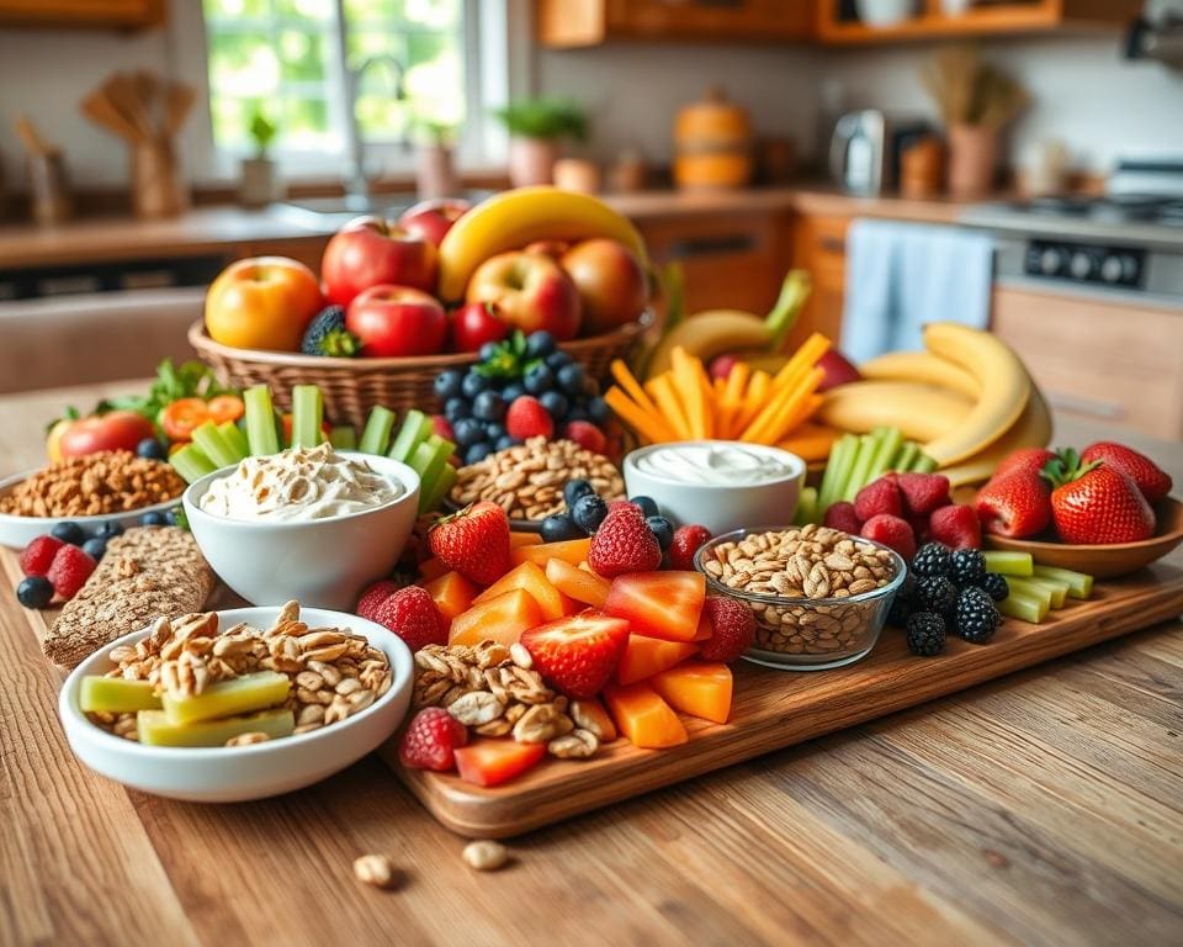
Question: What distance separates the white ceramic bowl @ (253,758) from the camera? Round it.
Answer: Looks like 74 centimetres.

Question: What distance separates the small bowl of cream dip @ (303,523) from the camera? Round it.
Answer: Looks like 86 centimetres.

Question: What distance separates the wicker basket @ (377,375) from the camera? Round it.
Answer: Looks like 108 centimetres.

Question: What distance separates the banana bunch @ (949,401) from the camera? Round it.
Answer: Looks like 115 centimetres.

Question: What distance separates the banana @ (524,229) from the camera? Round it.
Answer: Looks like 122 centimetres.

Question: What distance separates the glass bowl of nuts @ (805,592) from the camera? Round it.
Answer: Looks like 84 centimetres.

